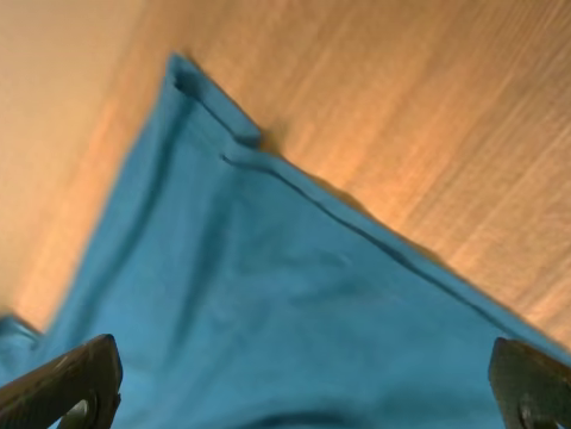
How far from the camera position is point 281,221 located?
1.006 feet

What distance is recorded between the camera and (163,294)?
38.2cm

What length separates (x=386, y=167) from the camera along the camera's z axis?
25.8 cm

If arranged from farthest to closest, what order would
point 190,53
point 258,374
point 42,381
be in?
1. point 190,53
2. point 258,374
3. point 42,381

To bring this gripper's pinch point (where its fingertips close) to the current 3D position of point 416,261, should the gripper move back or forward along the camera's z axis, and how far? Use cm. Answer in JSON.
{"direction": "forward", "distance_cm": 14.6}

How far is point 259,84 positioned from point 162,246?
18.3cm

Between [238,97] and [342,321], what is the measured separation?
211 millimetres

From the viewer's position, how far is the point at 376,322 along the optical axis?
253 millimetres

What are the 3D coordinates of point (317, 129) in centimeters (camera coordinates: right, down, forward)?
(2.5, -6.5, 29.4)

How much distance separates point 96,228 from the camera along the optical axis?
1.513 feet

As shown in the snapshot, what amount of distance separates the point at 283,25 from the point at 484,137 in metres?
0.19

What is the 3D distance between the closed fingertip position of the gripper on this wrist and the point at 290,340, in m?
0.21

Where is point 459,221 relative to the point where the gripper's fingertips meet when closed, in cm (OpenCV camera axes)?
(9.9, -3.1, 13.3)

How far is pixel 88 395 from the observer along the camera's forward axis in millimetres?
84

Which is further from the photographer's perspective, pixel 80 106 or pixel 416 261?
pixel 80 106

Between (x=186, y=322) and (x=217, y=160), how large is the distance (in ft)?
0.49

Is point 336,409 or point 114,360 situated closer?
point 114,360

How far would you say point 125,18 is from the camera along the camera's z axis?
0.44 m

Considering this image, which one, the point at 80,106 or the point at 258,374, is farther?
the point at 80,106

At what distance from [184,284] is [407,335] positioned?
0.694 feet

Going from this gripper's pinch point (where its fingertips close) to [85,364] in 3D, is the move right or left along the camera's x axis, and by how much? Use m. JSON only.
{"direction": "left", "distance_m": 0.048}

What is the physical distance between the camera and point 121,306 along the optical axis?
1.374ft

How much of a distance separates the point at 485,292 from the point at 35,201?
0.51 metres

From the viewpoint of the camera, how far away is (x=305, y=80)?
12.00 inches

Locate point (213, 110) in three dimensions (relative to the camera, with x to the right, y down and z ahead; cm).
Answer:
(-6.6, -9.6, 36.2)

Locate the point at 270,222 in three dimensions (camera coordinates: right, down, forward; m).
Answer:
(-0.011, 0.006, 0.313)

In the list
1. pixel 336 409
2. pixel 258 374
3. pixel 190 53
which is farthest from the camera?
pixel 190 53
